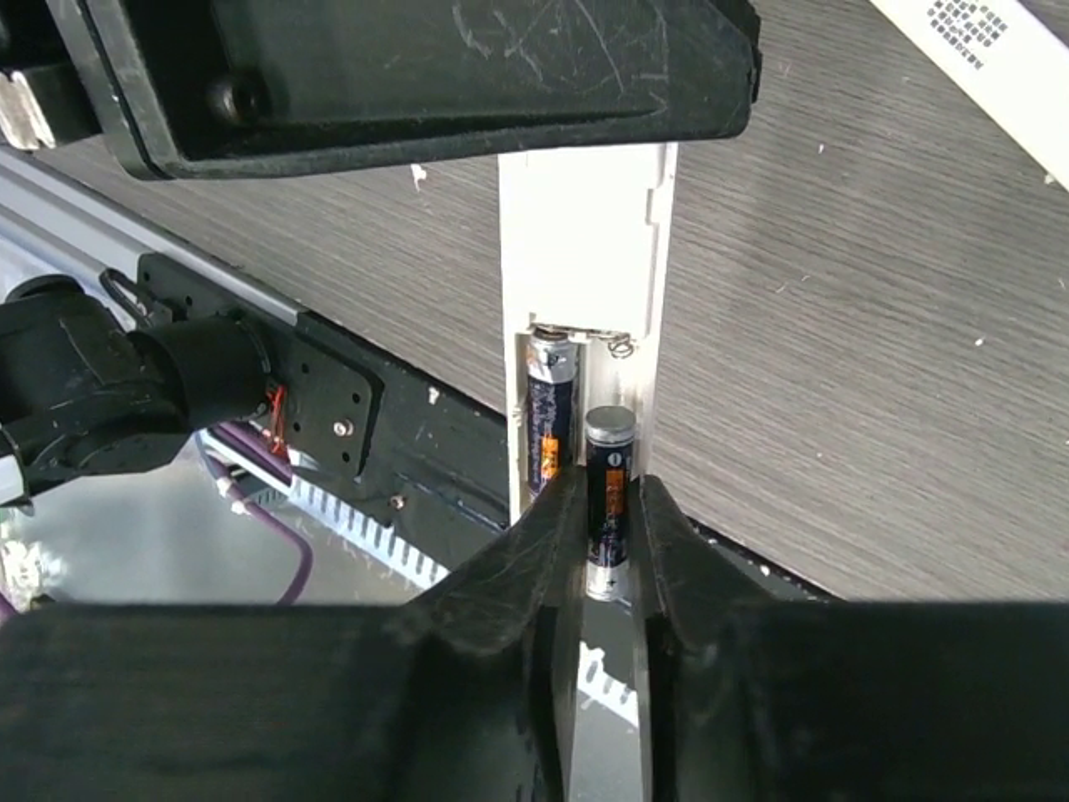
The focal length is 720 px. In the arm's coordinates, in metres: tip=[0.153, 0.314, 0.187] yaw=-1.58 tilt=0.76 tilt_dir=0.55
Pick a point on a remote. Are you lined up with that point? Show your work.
Remote: pixel (587, 251)
Where the gripper would land if lowered vertically: (803, 348)
Offset right in the picture ≈ 0.005 m (measured parallel to the ground, though from here the point appears left of the landing spot)
Offset up in the picture ≈ 0.048 m
Picture right, in the arm's axes = (cos(yaw), sin(yaw)) = (cos(-1.58), sin(-1.58)) = (-0.009, -1.000)
Picture up, in the arm's axes = (-sin(yaw), cos(yaw)) = (1.000, -0.009)
Move = offset right × picture right + offset up × picture up = 0.005 × (-0.009, -1.000) + 0.048 × (1.000, -0.009) = (0.048, -0.005) m
Target = tip + move = (0.153, 0.314) + (0.048, -0.005) = (0.201, 0.309) m
Distance to move = √(0.048² + (-0.005)²) = 0.048 m
Lined up (within 0.02 m)? 0.048 ≥ 0.02, so no
